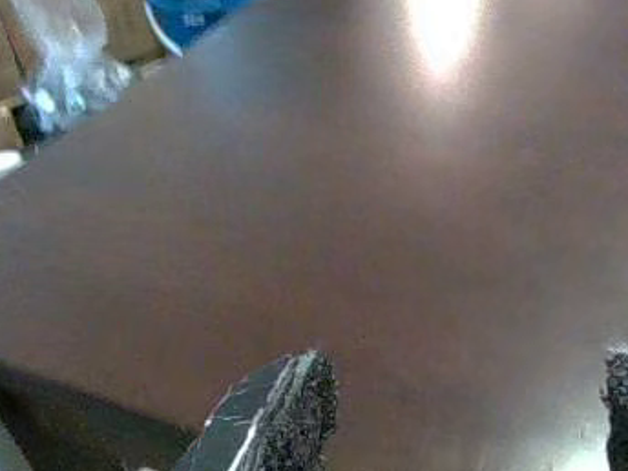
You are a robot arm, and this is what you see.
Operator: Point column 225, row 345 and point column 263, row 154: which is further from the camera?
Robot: Point column 263, row 154.
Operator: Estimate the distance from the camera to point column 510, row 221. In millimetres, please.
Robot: 297 millimetres.
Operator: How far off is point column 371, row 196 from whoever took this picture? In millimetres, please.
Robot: 321 millimetres.
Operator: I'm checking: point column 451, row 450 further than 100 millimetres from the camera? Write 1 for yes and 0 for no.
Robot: 1
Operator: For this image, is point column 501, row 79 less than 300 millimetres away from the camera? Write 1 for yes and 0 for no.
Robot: 0
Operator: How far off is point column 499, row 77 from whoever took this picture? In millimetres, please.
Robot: 399 millimetres.
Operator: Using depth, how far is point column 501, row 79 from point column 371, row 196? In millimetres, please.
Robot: 125 millimetres.
